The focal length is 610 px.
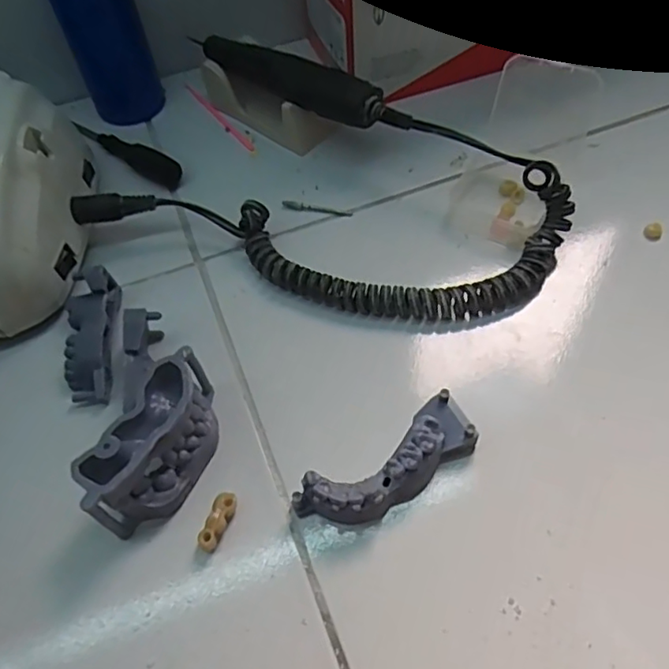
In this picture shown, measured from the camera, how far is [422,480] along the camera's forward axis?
0.28 metres

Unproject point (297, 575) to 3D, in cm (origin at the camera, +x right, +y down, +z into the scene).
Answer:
(-1.6, 10.4, 26.2)

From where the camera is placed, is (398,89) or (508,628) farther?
(398,89)

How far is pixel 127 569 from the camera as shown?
0.875ft

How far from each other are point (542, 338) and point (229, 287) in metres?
0.17

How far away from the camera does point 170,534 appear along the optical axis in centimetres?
27.5

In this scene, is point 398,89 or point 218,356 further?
point 398,89

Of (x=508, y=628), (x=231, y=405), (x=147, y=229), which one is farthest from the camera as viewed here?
(x=147, y=229)

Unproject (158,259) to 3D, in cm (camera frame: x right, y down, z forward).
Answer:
(-10.5, -4.5, 36.2)

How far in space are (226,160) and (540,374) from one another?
24.5cm

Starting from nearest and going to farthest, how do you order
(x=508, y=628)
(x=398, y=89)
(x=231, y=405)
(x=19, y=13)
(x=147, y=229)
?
1. (x=508, y=628)
2. (x=231, y=405)
3. (x=147, y=229)
4. (x=398, y=89)
5. (x=19, y=13)

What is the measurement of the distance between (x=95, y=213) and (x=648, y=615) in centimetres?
33.6

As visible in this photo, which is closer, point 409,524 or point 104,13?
point 409,524

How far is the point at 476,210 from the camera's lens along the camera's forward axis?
0.37m

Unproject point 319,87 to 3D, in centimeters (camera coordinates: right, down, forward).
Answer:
(-0.9, -15.1, 37.4)

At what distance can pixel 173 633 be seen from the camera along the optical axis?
0.25 metres

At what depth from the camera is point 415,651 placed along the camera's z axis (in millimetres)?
245

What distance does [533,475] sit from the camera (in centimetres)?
27.9

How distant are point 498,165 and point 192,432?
0.822 ft

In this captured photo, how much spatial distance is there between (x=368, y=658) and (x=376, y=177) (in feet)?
0.90

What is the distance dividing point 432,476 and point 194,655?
126 millimetres

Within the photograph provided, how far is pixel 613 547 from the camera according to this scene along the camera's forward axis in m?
0.26

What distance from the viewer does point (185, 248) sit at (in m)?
0.37
